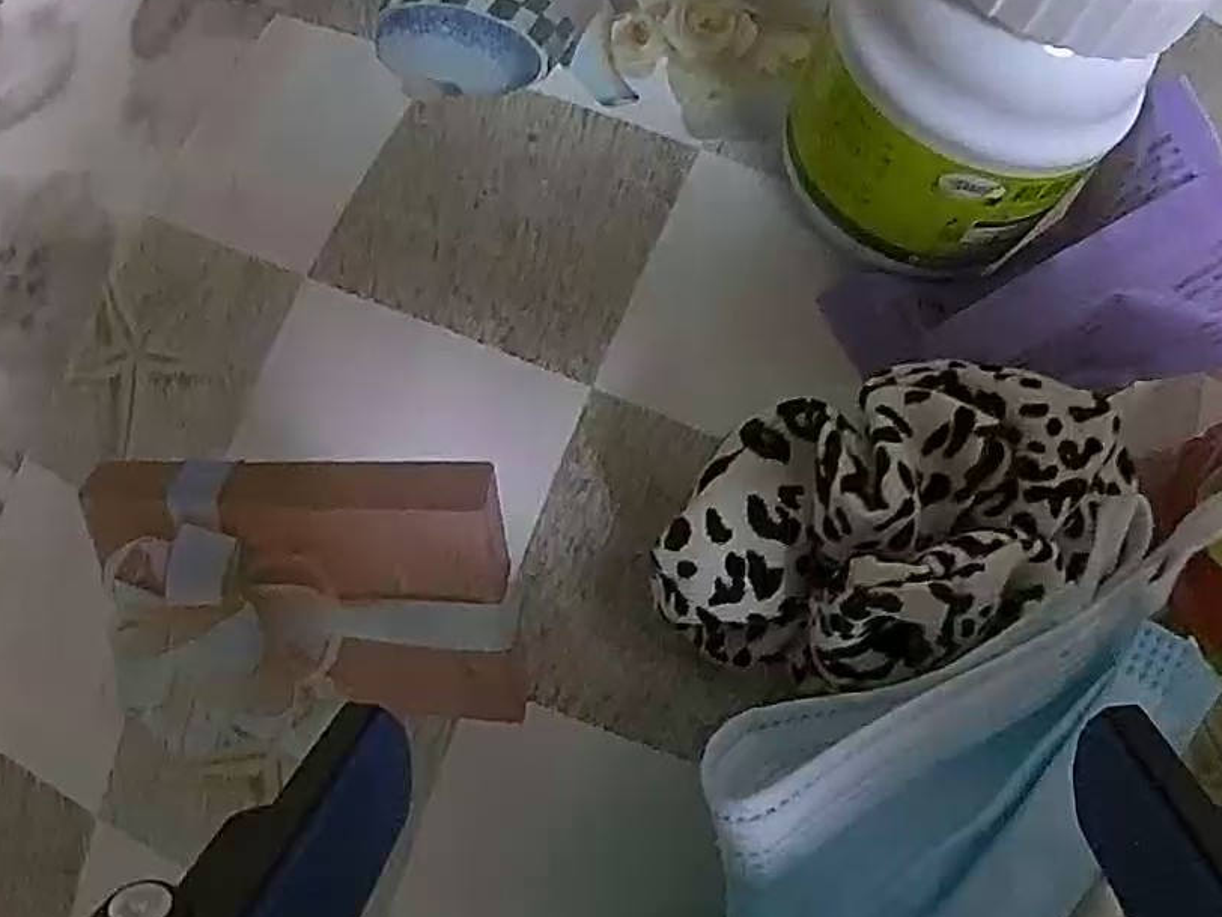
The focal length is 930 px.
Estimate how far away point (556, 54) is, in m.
0.200
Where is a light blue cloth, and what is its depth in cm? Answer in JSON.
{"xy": [903, 840], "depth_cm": 13.3}
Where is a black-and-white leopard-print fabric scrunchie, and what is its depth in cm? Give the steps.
Pixel: (854, 548)
Opposite edges: (858, 405), (935, 666)
Size in the image = √((935 - 858)² + (666 - 405)²) = 272 px
Actual size ≈ 4.5 cm
Distance = focal length · actual size / size in the image = 930 · 4.5 / 272 = 15.4 cm
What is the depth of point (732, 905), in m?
0.132
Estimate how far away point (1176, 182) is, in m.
0.160
